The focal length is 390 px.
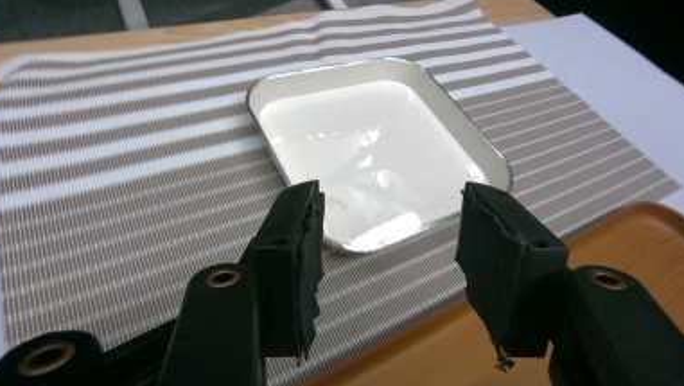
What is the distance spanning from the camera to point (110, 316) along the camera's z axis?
184 millimetres

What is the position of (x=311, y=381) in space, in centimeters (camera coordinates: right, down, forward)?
(-1.3, 8.3, 16.9)

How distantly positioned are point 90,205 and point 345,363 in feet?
0.53

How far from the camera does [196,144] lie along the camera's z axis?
0.26m

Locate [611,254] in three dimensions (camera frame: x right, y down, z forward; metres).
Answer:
(0.181, 0.041, 0.253)

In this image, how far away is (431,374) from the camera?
0.615 feet

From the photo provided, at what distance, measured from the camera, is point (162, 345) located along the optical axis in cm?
6.8

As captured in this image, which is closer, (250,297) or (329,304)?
(250,297)

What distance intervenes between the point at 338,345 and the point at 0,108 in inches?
9.85

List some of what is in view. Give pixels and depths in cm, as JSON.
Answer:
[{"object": "dish", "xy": [370, 137], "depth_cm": 28.6}]

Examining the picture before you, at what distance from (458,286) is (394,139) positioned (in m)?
0.12

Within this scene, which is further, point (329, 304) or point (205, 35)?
point (205, 35)

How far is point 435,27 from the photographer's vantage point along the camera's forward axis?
0.40m

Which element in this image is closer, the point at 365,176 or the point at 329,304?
the point at 329,304

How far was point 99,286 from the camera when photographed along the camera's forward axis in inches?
7.55

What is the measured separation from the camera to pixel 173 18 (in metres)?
1.36

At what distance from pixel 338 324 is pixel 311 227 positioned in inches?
4.93

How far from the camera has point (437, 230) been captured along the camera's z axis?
0.24m
